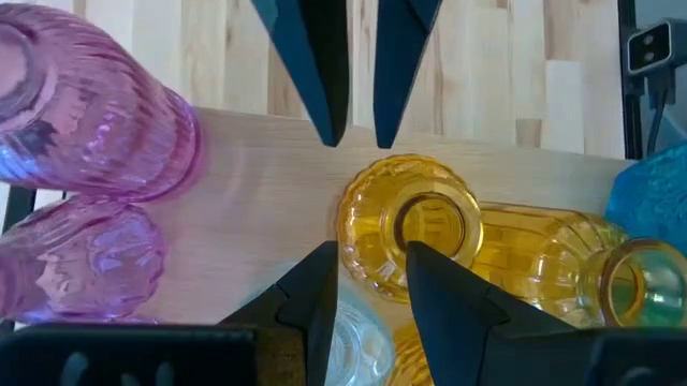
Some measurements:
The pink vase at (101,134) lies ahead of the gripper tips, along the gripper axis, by 1.7 cm.
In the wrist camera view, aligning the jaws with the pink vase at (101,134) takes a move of 9.1 cm to the left and 3.6 cm up.
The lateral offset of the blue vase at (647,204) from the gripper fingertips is 16.0 cm to the right.
